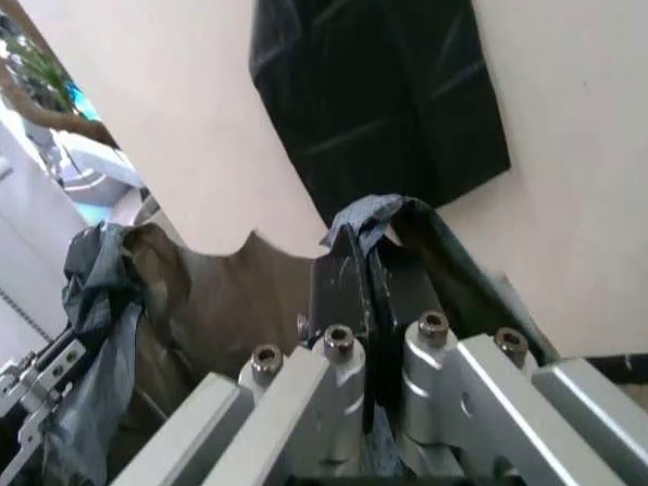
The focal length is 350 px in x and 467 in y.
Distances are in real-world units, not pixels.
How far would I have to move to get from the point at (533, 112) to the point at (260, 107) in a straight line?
Just about 15 inches.

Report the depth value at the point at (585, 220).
19 inches or so.

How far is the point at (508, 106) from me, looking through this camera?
Approximately 18 inches.

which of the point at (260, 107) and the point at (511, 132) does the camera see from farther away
My answer is the point at (260, 107).

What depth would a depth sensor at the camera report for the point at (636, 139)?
About 17 inches.

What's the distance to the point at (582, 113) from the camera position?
17 inches, roughly.

